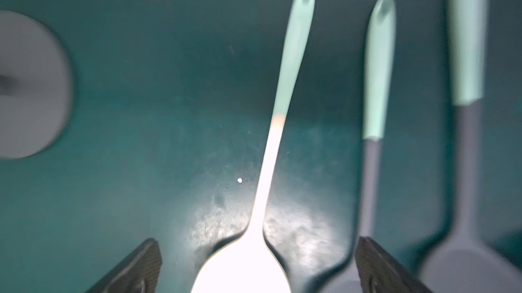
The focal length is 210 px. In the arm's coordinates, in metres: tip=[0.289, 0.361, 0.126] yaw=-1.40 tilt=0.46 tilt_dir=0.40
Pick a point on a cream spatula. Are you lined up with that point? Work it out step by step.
Cream spatula: at (260, 195)
Where the gripper would land: (269, 186)
Error right in the picture: about -0.008 m
Error up in the picture: about -0.008 m
Picture right, in the arm's axes = (cos(yaw), sin(yaw)) = (cos(-1.40), sin(-1.40)) = (0.170, -0.985)
Picture up, in the arm's axes = (-sin(yaw), cos(yaw)) = (0.985, 0.170)
Move = error right * picture right + error up * picture up = -0.008 * (0.170, -0.985) + (-0.008) * (0.985, 0.170) = (-0.009, 0.007) m
Target = tip + move = (0.289, 0.361) + (-0.009, 0.007) = (0.280, 0.368) m
Length of the move = sqrt((-0.009)^2 + 0.007^2) = 0.011 m
Lined up (within 0.02 m)? 0.011 < 0.02, so yes
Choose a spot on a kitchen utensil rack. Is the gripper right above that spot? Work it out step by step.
Kitchen utensil rack: at (11, 84)
Where the gripper would land: (269, 186)
Error right in the picture: about -0.272 m
Error up in the picture: about 0.094 m
Picture right, in the arm's axes = (cos(yaw), sin(yaw)) = (cos(-1.40), sin(-1.40)) = (0.170, -0.985)
Picture up, in the arm's axes = (-sin(yaw), cos(yaw)) = (0.985, 0.170)
Move = error right * picture right + error up * picture up = -0.272 * (0.170, -0.985) + 0.094 * (0.985, 0.170) = (0.046, 0.284) m
Target = tip + move = (0.289, 0.361) + (0.046, 0.284) = (0.335, 0.645) m
Length of the move = sqrt(0.046^2 + 0.284^2) = 0.288 m
Lined up (within 0.02 m)? 0.288 >= 0.02, so no
